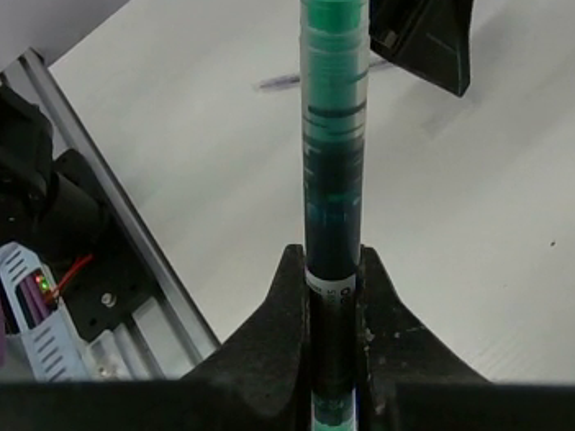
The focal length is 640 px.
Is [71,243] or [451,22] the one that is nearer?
[451,22]

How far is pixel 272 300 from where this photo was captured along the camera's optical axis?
111 mm

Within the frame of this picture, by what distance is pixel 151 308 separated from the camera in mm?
505

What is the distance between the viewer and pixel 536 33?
464mm

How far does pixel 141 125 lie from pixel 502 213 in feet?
1.16

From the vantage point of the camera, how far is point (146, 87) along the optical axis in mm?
638

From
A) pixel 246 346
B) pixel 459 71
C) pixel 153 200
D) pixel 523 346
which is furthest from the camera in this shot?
pixel 153 200

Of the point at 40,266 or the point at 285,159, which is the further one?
the point at 40,266

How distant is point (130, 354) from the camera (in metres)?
0.49

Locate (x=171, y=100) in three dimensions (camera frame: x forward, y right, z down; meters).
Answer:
(0.612, -0.109, -0.109)

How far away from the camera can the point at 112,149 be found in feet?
2.02

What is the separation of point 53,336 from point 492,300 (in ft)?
1.13

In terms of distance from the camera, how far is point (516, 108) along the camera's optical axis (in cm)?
44.2

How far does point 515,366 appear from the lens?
14.42 inches

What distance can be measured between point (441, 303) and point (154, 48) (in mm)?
416

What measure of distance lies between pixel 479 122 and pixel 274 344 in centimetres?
39.7

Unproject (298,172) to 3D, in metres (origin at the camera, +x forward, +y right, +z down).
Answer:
(0.506, 0.010, -0.034)
